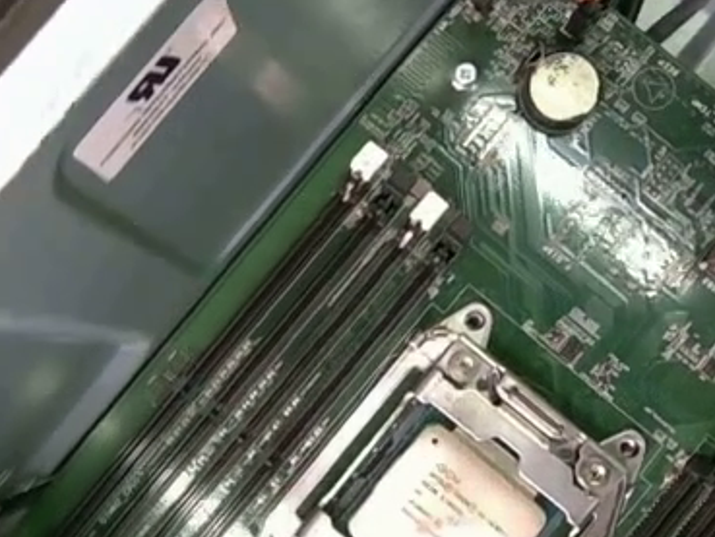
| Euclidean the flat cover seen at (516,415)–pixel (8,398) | 127 mm |
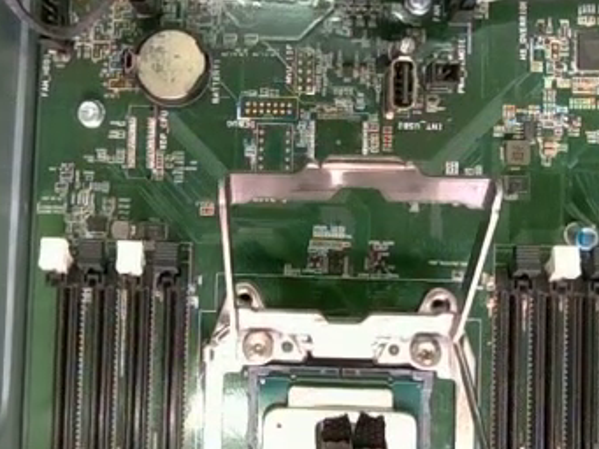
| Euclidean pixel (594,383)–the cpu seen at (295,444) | 84 mm |
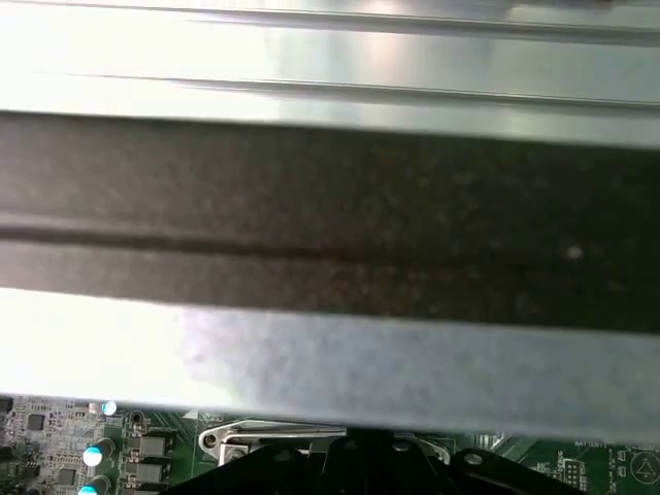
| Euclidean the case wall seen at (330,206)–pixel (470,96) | 211 mm |
